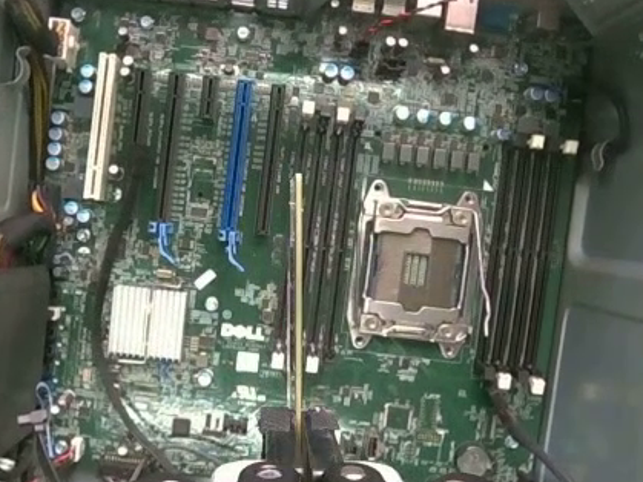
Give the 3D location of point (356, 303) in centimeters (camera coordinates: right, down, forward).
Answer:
(2.1, 3.8, 37.4)

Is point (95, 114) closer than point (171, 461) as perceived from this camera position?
Yes

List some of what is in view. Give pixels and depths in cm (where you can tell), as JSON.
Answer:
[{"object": "ram", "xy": [296, 280]}, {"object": "empty processor socket", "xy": [410, 270], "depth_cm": 37.5}]

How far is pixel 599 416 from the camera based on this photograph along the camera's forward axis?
0.337 metres

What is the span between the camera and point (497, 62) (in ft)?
1.247

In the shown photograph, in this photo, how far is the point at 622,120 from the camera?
1.137ft

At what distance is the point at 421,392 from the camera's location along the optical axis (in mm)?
382

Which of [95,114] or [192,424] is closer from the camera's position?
[95,114]

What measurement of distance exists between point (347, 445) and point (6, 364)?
0.206m

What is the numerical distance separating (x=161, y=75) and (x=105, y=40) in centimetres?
4.1

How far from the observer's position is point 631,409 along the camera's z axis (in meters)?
0.310

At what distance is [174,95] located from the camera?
355 millimetres

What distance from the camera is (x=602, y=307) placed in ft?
1.135

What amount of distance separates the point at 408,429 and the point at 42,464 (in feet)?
0.706

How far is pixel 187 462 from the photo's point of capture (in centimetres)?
36.8

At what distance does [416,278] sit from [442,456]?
0.114 metres

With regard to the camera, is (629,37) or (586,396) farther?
(586,396)

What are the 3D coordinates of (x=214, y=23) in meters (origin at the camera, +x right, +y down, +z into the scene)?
(-0.066, -0.132, 0.363)
